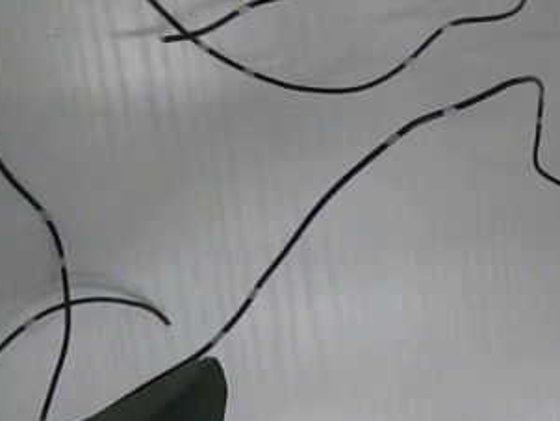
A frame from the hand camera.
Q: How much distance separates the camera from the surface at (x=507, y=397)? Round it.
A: 26 cm
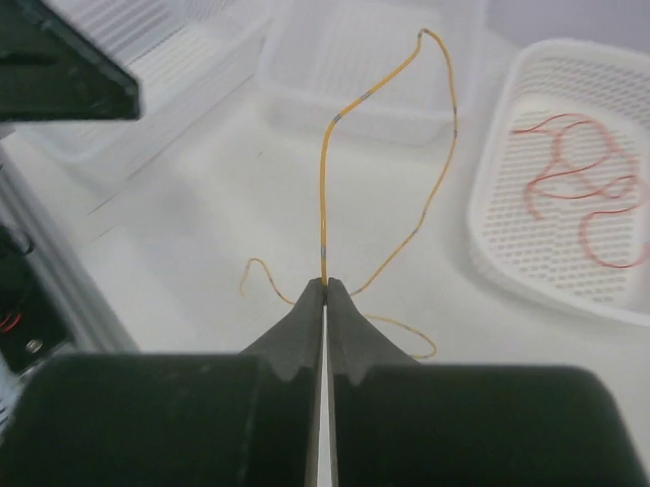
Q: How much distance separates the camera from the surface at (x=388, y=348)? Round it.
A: 9 cm
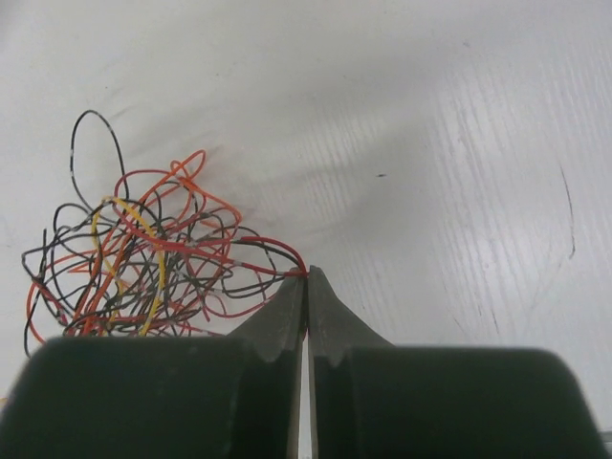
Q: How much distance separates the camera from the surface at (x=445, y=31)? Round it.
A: 18 cm
